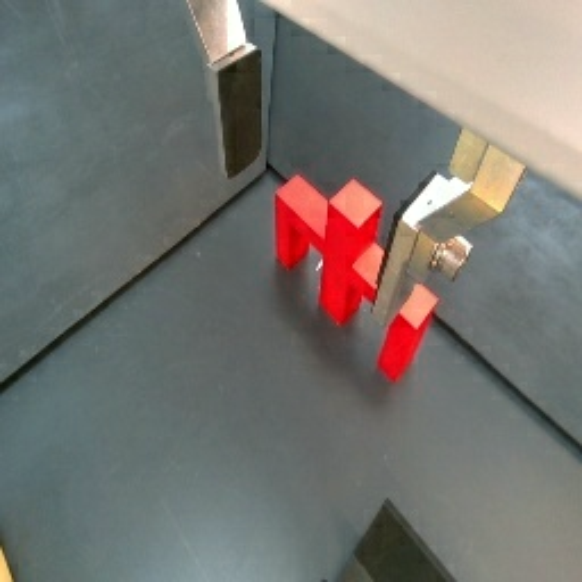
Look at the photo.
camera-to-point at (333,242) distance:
0.295m
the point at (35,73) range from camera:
0.307m
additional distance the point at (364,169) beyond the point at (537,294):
0.077m
